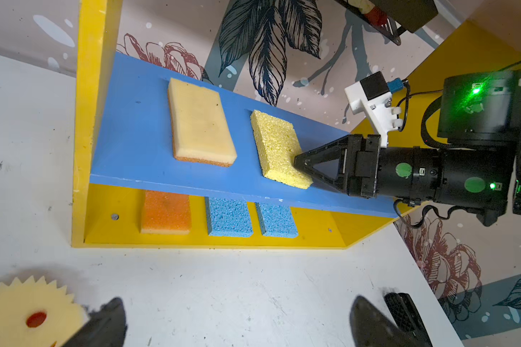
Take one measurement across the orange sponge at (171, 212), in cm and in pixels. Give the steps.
Real size ≈ 6.9 cm
Edge pixels: (142, 211), (190, 214)
Size in pixels = sqrt((190 - 142)^2 + (214 - 211)^2) = 48 px
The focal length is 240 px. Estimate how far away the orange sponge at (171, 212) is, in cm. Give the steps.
Depth = focal length * real size / size in pixels = 240 * 6.9 / 48 = 34.5 cm
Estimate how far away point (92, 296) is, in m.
0.280
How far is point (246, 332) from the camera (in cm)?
33.5
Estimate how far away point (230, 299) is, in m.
0.351
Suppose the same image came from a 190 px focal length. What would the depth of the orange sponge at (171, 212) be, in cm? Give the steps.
Depth = focal length * real size / size in pixels = 190 * 6.9 / 48 = 27.3 cm
